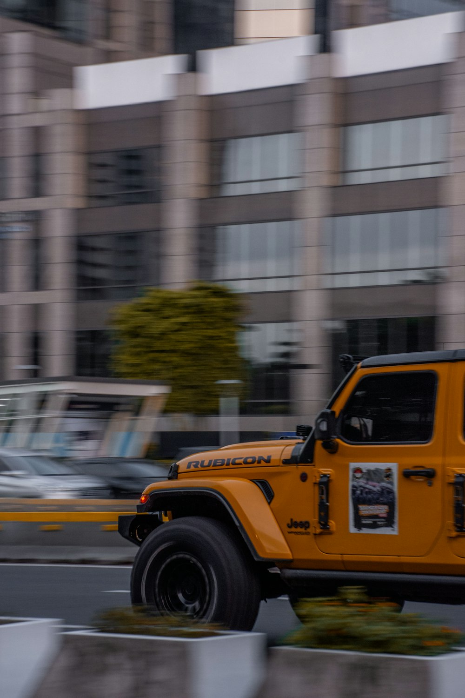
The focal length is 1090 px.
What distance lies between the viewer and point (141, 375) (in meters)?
40.7

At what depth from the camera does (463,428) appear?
6605mm

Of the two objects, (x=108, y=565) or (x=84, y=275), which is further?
(x=84, y=275)

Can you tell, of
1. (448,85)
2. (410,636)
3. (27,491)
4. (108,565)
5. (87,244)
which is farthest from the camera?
(87,244)

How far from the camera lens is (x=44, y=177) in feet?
161

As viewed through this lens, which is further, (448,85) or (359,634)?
(448,85)

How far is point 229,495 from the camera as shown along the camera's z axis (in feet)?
23.7

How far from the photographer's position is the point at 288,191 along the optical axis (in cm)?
4388

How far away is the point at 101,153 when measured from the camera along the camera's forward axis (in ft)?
159

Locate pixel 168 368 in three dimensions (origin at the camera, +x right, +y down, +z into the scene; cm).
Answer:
(-237, 72, 4028)

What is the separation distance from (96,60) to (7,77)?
5170 mm

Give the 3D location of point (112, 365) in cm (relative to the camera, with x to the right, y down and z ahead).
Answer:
(-496, 68, 4497)

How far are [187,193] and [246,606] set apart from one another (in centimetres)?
3956

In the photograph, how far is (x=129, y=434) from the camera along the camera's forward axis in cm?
3581

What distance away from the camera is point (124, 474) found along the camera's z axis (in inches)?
951

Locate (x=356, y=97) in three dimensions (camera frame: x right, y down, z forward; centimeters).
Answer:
(489, -987, 4272)

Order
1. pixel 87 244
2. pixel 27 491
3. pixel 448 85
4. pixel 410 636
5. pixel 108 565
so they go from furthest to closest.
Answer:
1. pixel 87 244
2. pixel 448 85
3. pixel 27 491
4. pixel 108 565
5. pixel 410 636

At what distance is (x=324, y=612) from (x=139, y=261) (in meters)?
42.7

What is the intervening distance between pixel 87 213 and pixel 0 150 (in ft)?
18.3

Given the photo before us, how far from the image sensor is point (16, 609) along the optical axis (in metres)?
9.95

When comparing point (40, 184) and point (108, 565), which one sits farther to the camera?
point (40, 184)

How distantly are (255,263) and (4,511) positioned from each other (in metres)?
30.3

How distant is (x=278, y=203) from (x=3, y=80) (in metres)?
15.2
